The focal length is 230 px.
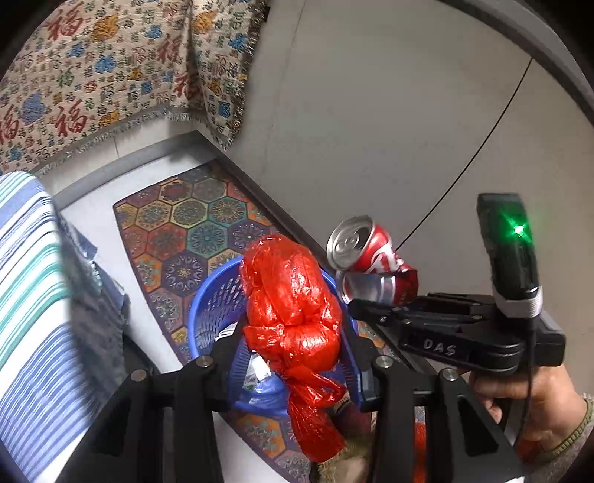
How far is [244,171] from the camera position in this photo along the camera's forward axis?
27.35 inches

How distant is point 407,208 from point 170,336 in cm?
59.6

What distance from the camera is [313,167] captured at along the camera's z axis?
48.5 centimetres

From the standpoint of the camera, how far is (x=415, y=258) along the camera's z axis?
0.40 m

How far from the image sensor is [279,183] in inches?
23.66

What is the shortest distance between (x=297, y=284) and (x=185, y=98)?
785 mm

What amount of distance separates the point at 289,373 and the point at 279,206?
600mm

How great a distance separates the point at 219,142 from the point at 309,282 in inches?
26.89

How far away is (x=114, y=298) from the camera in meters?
0.33

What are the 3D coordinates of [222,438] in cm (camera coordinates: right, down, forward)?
(-17.5, 46.3, 39.7)

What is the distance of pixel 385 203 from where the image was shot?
0.40 meters

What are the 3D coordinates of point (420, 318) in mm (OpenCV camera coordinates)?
(80, 42, 122)

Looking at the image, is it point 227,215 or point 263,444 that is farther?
point 227,215

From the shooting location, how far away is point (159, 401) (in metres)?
0.06

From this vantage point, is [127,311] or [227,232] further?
[227,232]

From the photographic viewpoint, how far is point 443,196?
0.30 metres

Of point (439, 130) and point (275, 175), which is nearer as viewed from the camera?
point (439, 130)
